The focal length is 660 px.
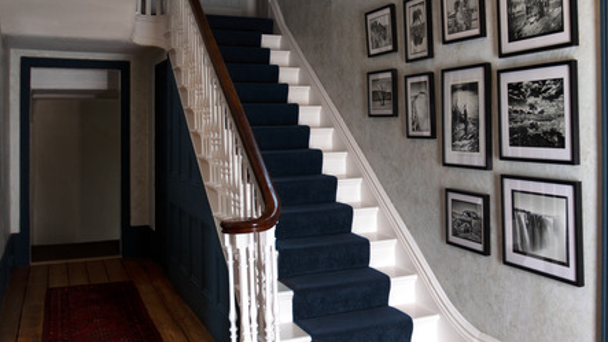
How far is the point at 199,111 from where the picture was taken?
4.99m

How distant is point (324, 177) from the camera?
487 centimetres

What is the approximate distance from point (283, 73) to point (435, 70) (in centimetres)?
243

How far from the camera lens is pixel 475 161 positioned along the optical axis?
11.7 feet

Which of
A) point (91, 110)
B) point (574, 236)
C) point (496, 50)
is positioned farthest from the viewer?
point (91, 110)

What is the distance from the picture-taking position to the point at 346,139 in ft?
17.1

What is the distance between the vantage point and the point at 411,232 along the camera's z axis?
4.34m

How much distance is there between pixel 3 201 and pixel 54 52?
1.85 m

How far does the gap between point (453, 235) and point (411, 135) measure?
2.49 feet

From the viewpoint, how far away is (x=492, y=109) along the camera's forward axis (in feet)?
11.3

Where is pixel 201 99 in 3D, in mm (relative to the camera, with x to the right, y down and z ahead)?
(-742, -522, 4919)

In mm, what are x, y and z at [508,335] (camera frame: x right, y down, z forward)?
(1061, 854, 3378)

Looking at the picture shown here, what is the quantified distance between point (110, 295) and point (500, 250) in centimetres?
385

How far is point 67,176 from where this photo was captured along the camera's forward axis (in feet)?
31.6

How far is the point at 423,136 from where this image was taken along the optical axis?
4096 mm

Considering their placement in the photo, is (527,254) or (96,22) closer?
(527,254)

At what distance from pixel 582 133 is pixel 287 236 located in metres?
2.26

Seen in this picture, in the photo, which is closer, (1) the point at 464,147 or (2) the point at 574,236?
(2) the point at 574,236

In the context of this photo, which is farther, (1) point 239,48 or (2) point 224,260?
(1) point 239,48

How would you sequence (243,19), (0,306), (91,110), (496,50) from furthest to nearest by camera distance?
(91,110)
(243,19)
(0,306)
(496,50)

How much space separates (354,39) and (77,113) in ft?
18.9

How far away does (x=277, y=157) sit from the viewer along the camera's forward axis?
5046mm

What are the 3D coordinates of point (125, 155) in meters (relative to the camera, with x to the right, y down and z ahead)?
(-2.06, -0.18, 7.94)
